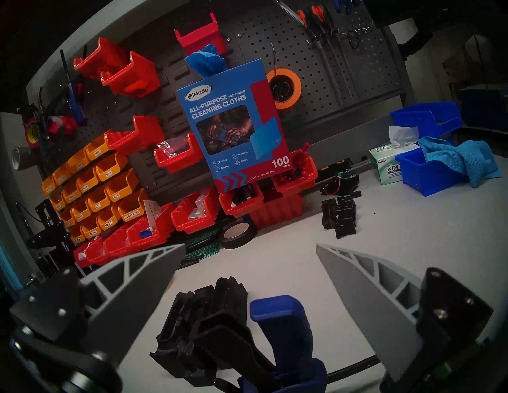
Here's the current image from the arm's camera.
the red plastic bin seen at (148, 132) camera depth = 0.501 meters
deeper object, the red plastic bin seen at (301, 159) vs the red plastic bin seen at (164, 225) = the red plastic bin seen at (164, 225)
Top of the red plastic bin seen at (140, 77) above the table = 0.547 meters
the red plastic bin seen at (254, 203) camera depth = 0.469 meters
